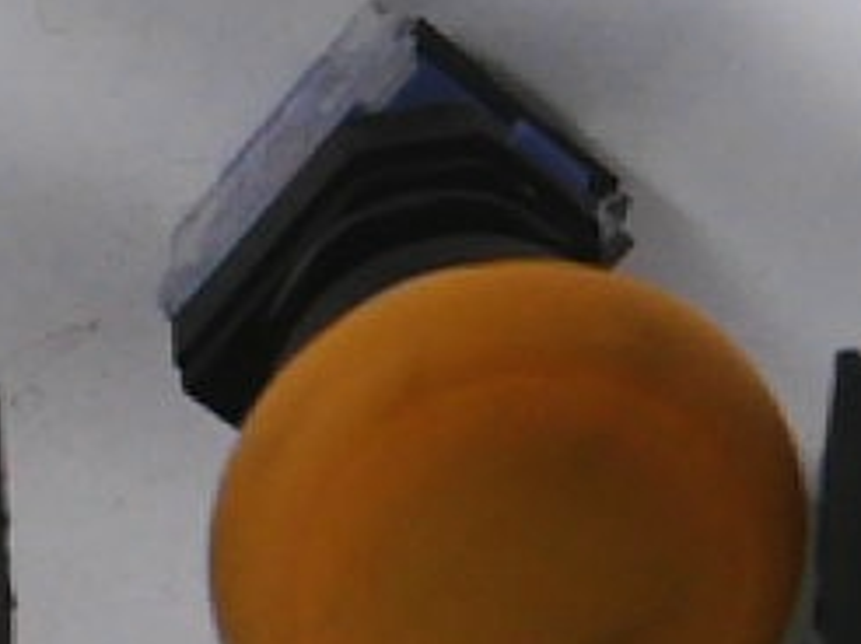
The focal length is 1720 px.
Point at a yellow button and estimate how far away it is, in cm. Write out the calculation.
Position in the image: (505, 558)
Opposite edges: (215, 544), (803, 544)
Size in pixels = 803 - 215 = 588 px
Actual size ≈ 3.8 cm
Depth = focal length * actual size / size in pixels = 1720 * 3.8 / 588 = 11.1 cm
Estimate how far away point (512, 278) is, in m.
0.108
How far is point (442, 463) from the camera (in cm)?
10.6
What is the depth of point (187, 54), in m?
0.173
